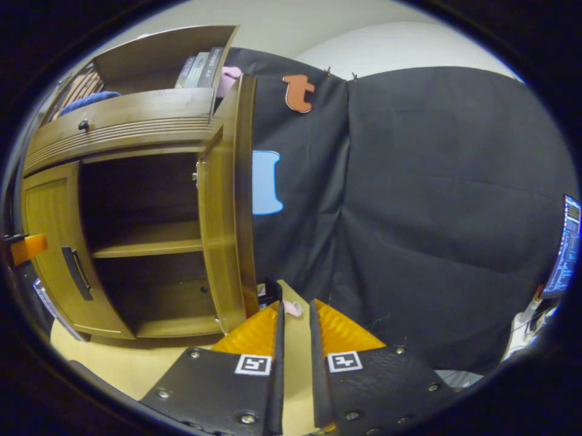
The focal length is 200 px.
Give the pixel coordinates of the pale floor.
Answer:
(109, 360)

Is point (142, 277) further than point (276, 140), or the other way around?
point (276, 140)

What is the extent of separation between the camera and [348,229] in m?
1.008

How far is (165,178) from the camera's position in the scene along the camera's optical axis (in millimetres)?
535

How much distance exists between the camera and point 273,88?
771mm

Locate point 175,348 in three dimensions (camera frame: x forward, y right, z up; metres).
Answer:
(0.378, -0.351, -0.444)

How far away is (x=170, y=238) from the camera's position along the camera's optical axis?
0.398 metres

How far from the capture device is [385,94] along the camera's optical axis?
2.260 feet

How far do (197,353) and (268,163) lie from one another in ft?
2.827

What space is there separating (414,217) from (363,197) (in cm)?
30.1

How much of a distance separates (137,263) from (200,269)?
27.8 centimetres

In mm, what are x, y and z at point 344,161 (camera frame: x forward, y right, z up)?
(977, 284, 346)

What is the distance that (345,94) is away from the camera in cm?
91.2

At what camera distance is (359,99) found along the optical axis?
2.764 ft

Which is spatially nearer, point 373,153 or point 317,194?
point 373,153

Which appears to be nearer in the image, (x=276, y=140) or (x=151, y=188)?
(x=151, y=188)

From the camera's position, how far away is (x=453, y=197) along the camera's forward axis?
0.509 metres

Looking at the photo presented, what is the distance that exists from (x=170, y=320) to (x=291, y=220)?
2.355 ft
